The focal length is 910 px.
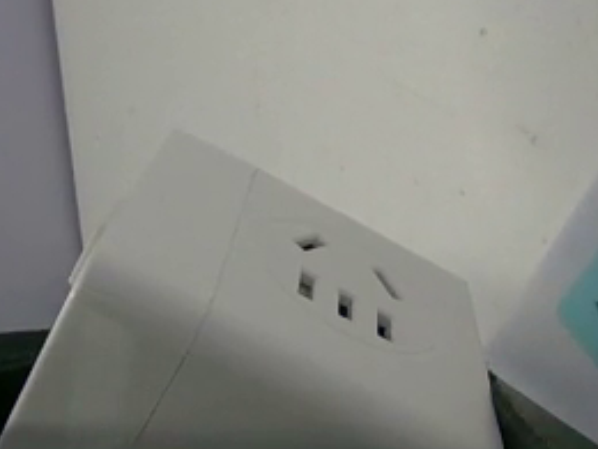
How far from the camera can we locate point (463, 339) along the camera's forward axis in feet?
0.44

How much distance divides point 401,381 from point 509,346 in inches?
4.55

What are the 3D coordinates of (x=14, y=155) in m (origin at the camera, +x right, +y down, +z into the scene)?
(-0.199, -0.048, 0.627)

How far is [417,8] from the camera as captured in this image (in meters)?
0.28

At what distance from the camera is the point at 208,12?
15.74 inches

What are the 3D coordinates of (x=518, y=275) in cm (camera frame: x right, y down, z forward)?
(6.2, 1.5, 26.1)

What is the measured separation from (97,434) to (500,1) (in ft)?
0.58

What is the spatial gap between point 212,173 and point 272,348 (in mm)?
38

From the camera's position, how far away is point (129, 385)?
0.361 ft

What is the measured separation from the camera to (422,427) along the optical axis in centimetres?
11.4

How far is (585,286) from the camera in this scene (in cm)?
19.9

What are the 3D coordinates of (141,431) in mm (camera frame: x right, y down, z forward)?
(-20, 26, 112)

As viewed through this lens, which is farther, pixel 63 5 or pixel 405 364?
pixel 63 5

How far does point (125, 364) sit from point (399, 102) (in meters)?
0.20

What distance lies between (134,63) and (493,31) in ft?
0.93

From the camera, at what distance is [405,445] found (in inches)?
4.43

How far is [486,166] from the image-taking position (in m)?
0.26

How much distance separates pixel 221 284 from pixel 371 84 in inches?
7.89

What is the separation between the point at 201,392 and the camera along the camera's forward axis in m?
0.11
